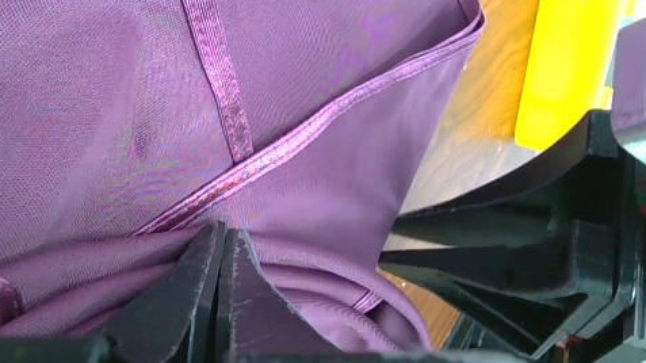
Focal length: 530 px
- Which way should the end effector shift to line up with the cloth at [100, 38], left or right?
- Left!
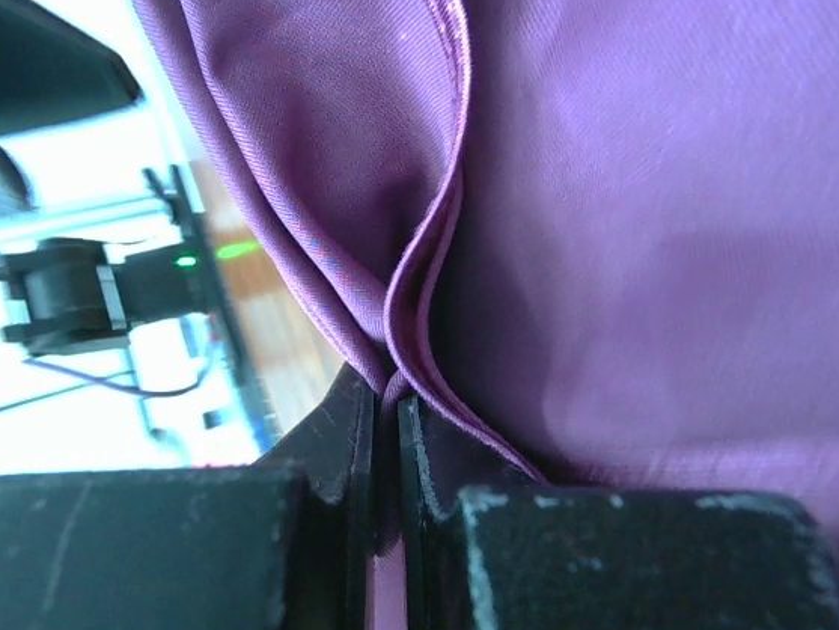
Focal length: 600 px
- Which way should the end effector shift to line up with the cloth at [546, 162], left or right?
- Right!
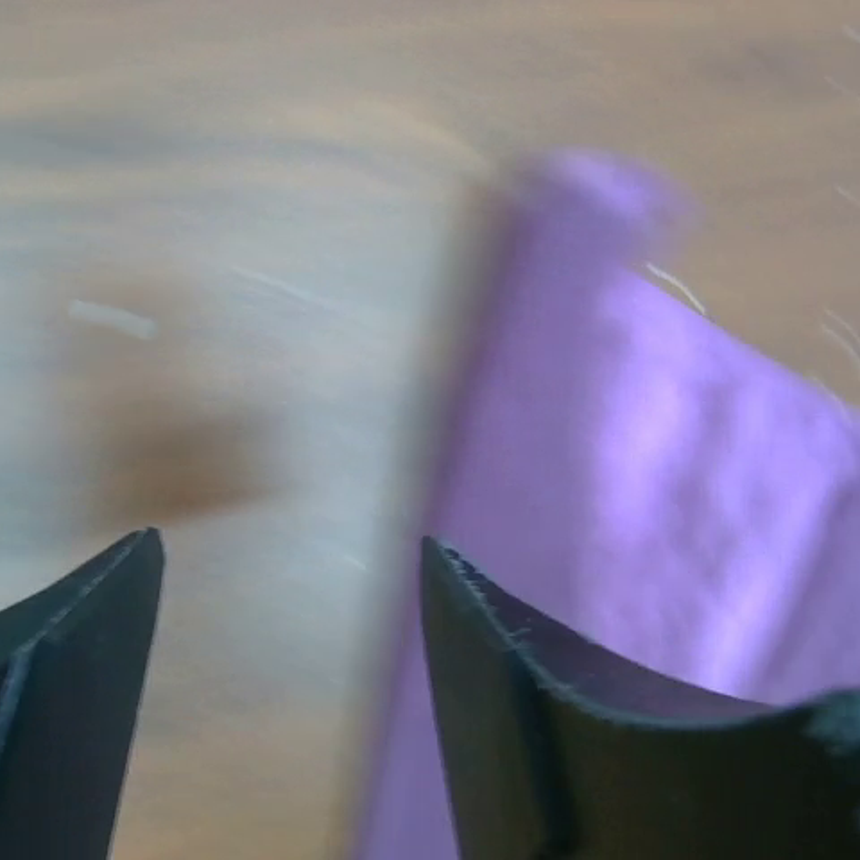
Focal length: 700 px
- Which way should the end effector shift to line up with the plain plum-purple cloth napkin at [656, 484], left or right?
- Right!
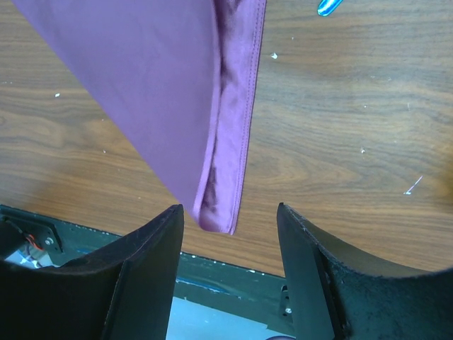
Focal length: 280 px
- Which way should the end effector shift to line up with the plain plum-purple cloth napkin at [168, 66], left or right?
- Left!
